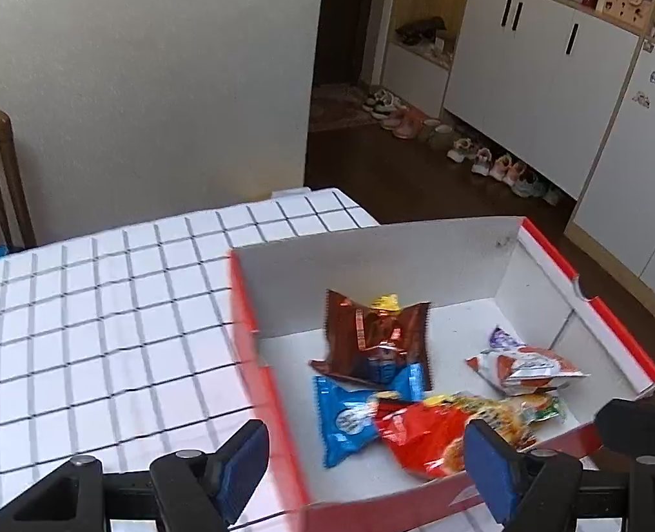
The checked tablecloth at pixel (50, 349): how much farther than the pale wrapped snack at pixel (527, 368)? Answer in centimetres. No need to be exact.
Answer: It's 5 cm deeper.
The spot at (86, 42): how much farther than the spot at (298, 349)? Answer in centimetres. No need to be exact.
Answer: It's 49 cm deeper.
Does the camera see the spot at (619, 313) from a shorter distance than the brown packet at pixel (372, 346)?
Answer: Nope.
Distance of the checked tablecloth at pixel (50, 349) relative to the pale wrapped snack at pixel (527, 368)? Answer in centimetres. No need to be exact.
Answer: About 42 cm.
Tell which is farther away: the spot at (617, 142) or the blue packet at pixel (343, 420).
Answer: The spot at (617, 142), I'd say.
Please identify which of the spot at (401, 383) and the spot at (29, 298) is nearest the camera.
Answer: It's the spot at (401, 383).
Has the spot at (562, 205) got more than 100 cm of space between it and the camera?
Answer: Yep.
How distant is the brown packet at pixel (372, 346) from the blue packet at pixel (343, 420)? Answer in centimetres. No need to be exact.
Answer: Around 6 cm.
